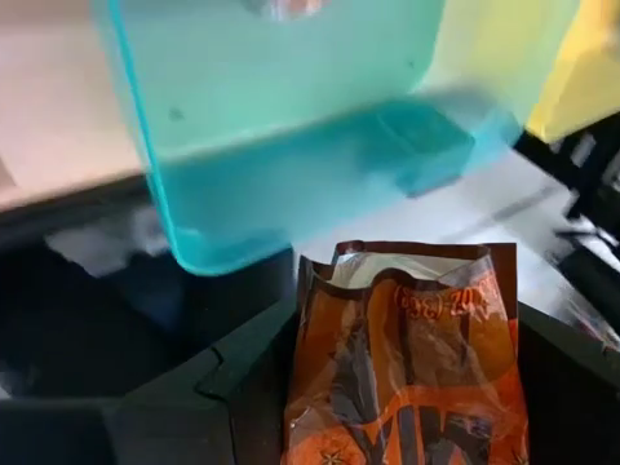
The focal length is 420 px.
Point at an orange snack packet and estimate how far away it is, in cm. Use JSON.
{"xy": [404, 376], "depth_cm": 7.7}
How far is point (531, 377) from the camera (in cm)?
8.1
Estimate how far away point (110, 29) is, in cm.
13.9
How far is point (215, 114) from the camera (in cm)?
18.5
